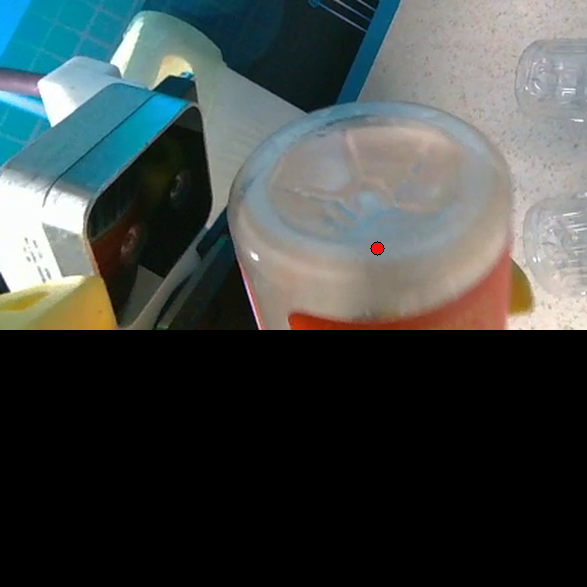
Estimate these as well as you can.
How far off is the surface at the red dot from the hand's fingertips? Distance from the claw tips to the surface at the red dot is estimated at 0.01 m.
